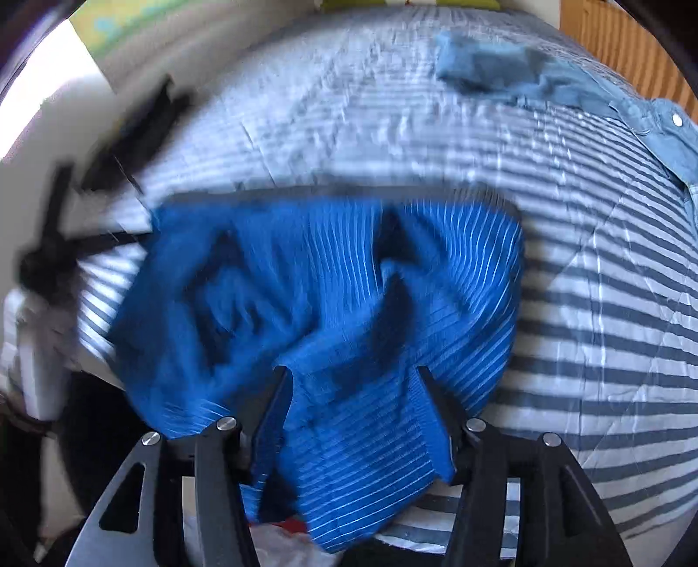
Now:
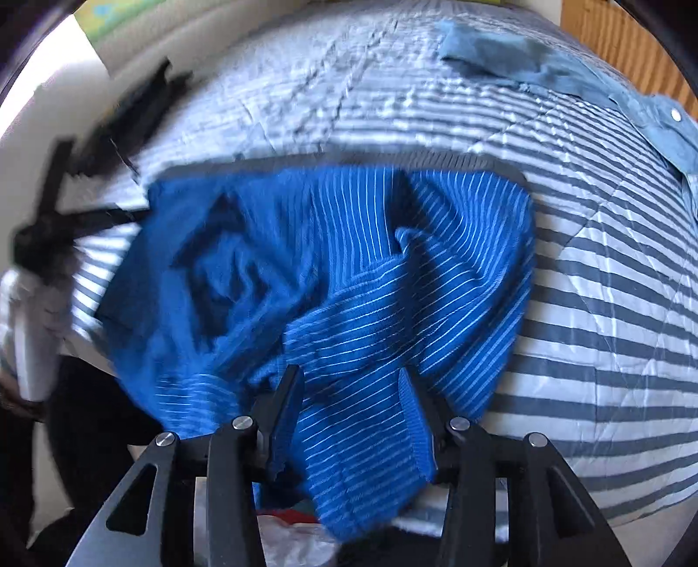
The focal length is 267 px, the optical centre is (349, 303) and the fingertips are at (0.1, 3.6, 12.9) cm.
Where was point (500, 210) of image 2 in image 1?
[488, 242]
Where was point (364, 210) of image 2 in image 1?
[354, 246]
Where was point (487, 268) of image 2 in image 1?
[474, 302]
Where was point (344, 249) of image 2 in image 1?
[335, 286]
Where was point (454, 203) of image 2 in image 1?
[444, 236]
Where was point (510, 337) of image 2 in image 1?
[494, 369]
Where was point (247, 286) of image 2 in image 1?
[246, 321]
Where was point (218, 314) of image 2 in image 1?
[220, 344]
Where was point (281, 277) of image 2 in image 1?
[277, 312]
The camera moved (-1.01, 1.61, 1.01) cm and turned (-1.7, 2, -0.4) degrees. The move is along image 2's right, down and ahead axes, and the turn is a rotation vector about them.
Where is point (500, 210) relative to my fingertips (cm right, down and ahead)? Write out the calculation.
In image 1: (488, 242)
Lens distortion: too large to triangulate
Depth ~ 12.3 cm
Right of the camera ~ 8.3 cm
Down from the camera ~ -5.1 cm
Offset = (right, down, depth) - fingertips = (8.3, -5.1, 12.3) - (0.1, 3.6, 12.9) = (8.2, -8.7, -0.6) cm
Between the fingers? no
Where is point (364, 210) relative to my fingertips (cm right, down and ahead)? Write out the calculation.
In image 1: (354, 246)
Lens distortion: too large to triangulate
Depth ~ 13.3 cm
Right of the camera ~ 0.8 cm
Down from the camera ~ -4.9 cm
Offset = (right, down, depth) - fingertips = (0.8, -4.9, 13.3) - (0.1, 3.6, 12.9) = (0.7, -8.5, 0.4) cm
Between the fingers? no
